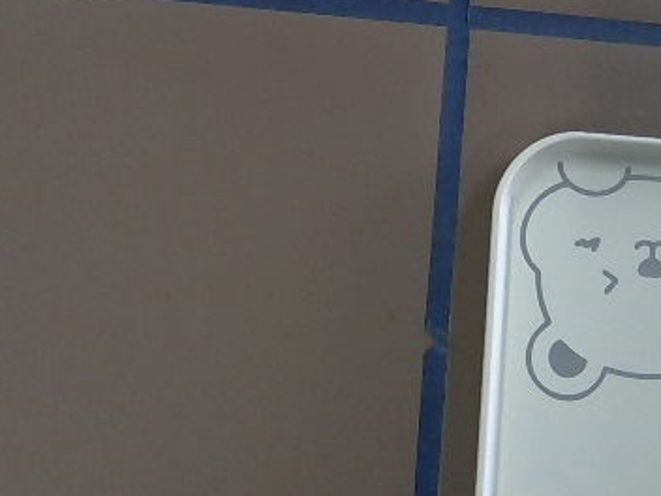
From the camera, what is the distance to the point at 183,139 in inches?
14.06

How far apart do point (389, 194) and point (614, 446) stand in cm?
14.1

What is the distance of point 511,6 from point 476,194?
0.081m

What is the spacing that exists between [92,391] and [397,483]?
0.424 feet

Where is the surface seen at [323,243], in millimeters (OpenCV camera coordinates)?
(-3, -2, 361)

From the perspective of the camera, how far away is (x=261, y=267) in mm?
359

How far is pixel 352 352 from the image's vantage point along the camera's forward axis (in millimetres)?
361

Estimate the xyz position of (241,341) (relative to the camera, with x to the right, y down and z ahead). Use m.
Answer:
(-0.036, 0.038, 0.359)

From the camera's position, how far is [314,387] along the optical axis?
14.20 inches

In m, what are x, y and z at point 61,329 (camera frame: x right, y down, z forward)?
(-0.108, 0.033, 0.355)

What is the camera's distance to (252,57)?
1.176 feet

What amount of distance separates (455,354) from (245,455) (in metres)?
0.096

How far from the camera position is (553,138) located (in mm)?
356

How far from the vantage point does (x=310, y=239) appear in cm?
36.0

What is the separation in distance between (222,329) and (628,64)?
0.204 m

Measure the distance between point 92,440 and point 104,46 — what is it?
0.523 ft

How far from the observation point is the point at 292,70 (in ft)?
1.180

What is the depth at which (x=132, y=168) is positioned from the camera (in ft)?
1.168
